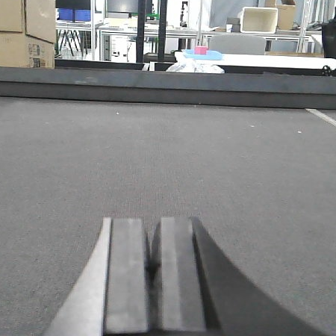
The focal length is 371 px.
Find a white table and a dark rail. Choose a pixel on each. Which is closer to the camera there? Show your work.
White table: pixel (270, 60), depth: about 216.6 cm
Dark rail: pixel (150, 85), depth: about 93.2 cm
Depths: 93.2 < 216.6
Answer: dark rail
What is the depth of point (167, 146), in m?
0.666
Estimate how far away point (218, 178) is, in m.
0.547
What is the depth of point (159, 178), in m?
0.540
